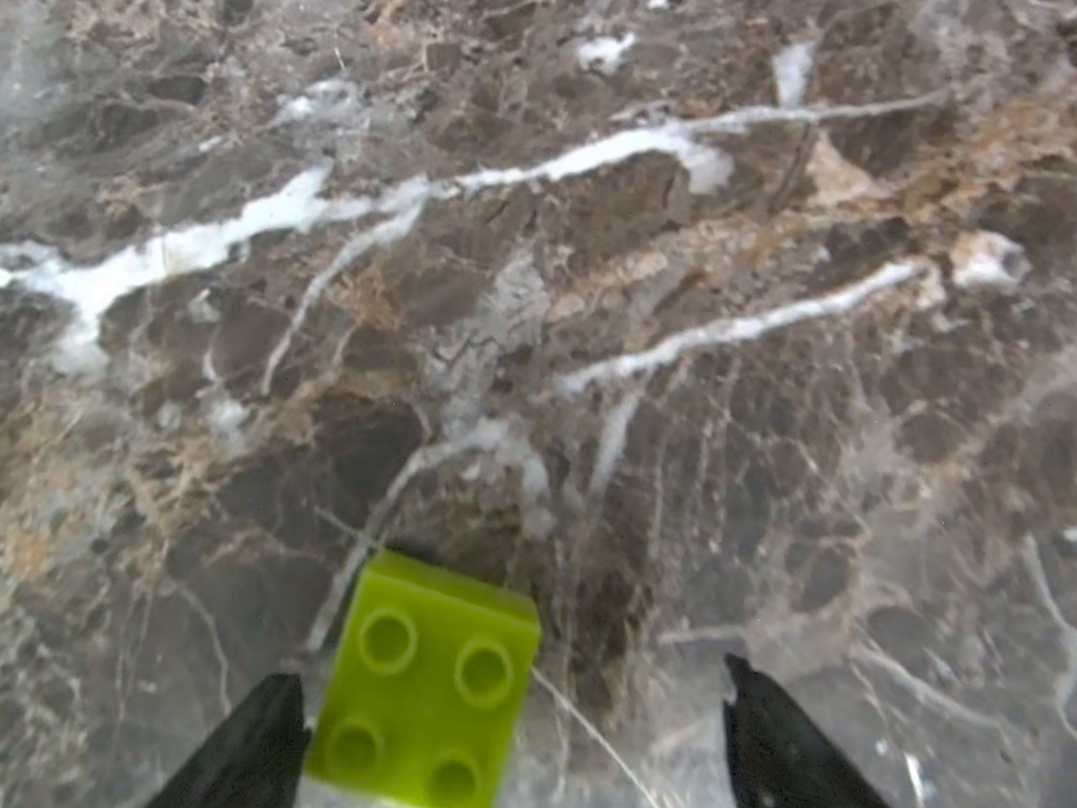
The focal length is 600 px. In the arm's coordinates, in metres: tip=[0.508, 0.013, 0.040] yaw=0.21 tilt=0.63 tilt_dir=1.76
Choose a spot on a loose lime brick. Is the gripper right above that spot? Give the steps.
Loose lime brick: pixel (426, 717)
Going straight down, the gripper lands at: (512, 691)
Gap right in the picture ≈ -0.013 m
Gap up in the picture ≈ -0.004 m
Picture right, in the arm's axes = (cos(yaw), sin(yaw)) = (cos(0.21), sin(0.21)) = (0.978, 0.208)
Picture up, in the arm's axes = (-sin(yaw), cos(yaw)) = (-0.208, 0.978)
Move = gap right × picture right + gap up × picture up = -0.013 × (0.978, 0.208) + (-0.004) × (-0.208, 0.978) = (-0.012, -0.007) m
Target = tip + move = (0.508, 0.013) + (-0.012, -0.007) = (0.496, 0.006) m
Distance to move = √((-0.012)² + (-0.007)²) = 0.014 m
Lined up (within 0.02 m)? 0.014 < 0.02, so yes
